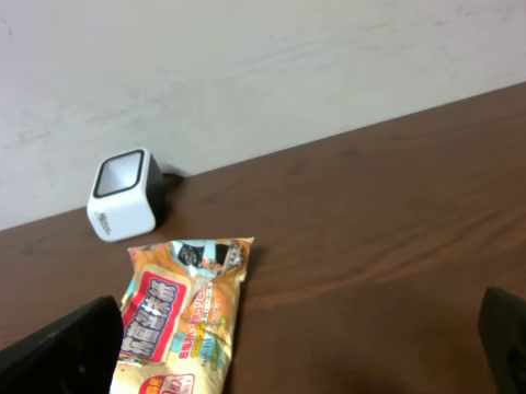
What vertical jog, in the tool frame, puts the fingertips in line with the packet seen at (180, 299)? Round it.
Shift 14 cm down.
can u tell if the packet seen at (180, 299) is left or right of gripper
Left, judging by the image.
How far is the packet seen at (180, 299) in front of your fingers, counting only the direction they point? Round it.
About 17 cm.
